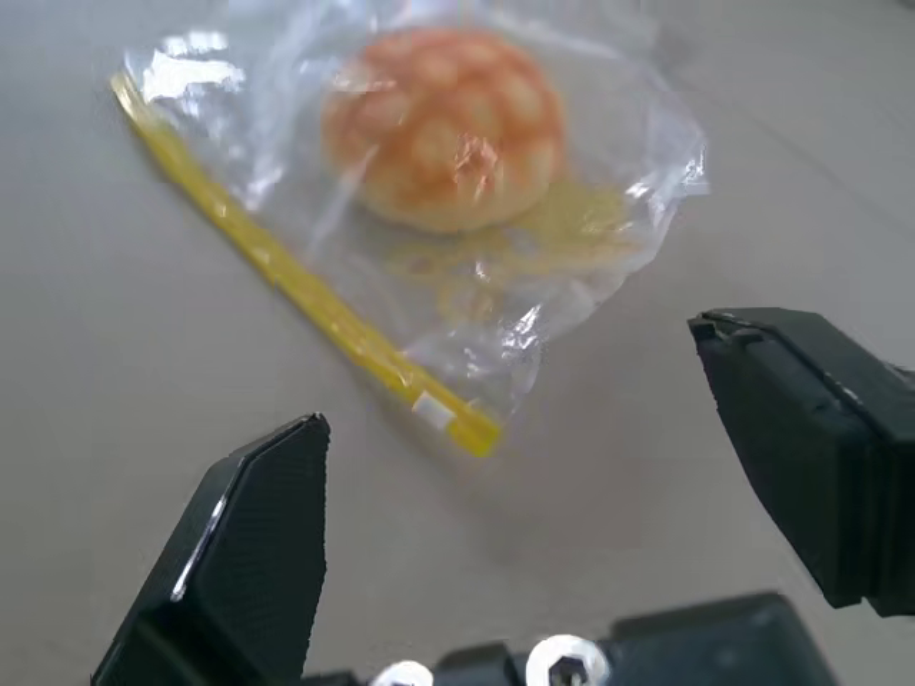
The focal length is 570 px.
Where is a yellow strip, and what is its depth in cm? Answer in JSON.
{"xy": [309, 295], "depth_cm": 17.4}
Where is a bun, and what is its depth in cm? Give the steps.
Position in the image: (445, 125)
Endpoints: (322, 130), (564, 130)
Apparent size = 564 - 322 = 242 px
Real size ~ 8.2 cm
Distance from the camera = focal length * real size / apparent size = 570 * 8.2 / 242 = 19.3 cm
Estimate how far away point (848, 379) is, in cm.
6.4
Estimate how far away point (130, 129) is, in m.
0.202
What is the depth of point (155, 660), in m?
0.060
